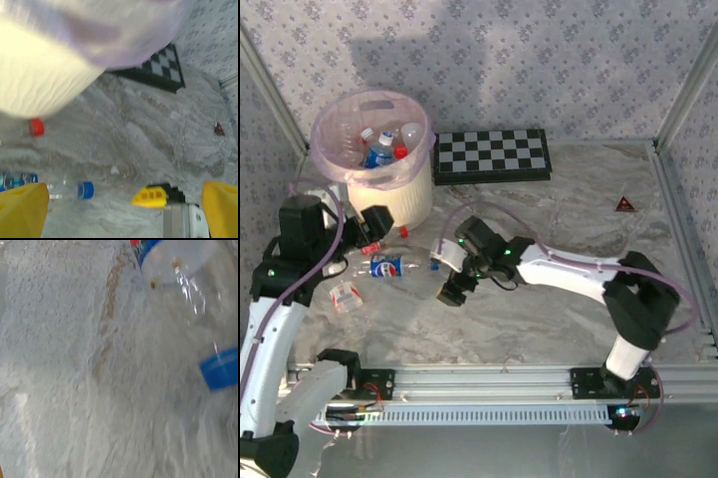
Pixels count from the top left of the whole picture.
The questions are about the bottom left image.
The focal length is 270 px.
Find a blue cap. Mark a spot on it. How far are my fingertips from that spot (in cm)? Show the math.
Where the fingertips would meet: at (130, 469), depth: about 9.3 cm
Blue cap: at (226, 367), depth: about 15.3 cm
Ahead = object depth - fingertip depth = 15.3 - 9.3 = 6.0 cm
Right of the fingertips: about 5.5 cm
Down from the fingertips: about -3.5 cm
Straight-line distance = sqrt(ahead^2 + right^2 + down^2) = sqrt(6.0^2 + 5.5^2 + (-3.5)^2) = 8.9 cm
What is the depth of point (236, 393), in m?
0.192
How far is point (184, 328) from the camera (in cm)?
15.9
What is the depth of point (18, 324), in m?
0.219
